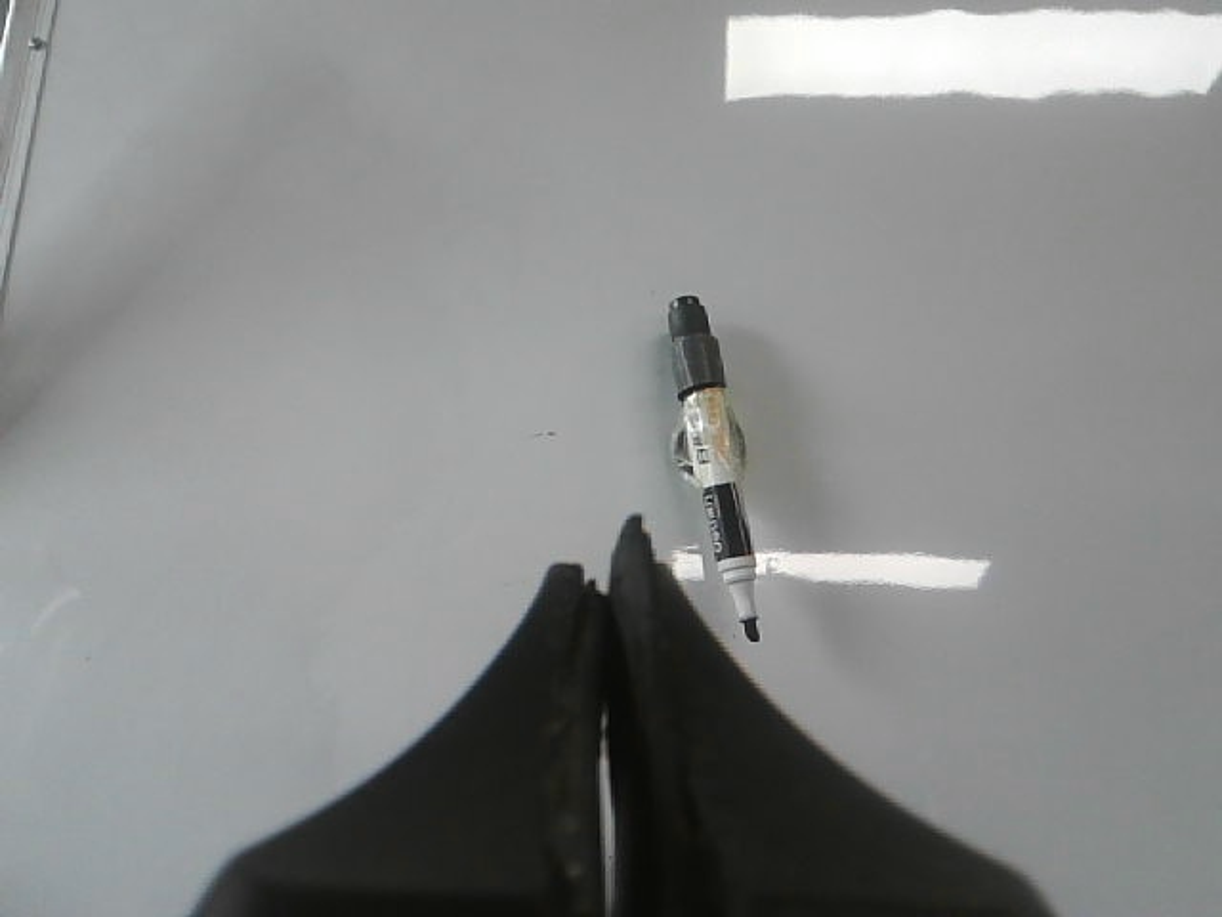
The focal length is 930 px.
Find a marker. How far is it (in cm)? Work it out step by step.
Location: (711, 428)
Edges: (676, 298), (757, 622)
Size in the image = √((757 − 676)² + (622 − 298)²) = 334 px
True size ≈ 13.2 cm
Distance from the camera = focal length × true size / size in the image = 930 × 13.2 / 334 = 36.8 cm
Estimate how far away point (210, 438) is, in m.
0.384
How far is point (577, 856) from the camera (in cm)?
6.3
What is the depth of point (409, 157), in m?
0.414
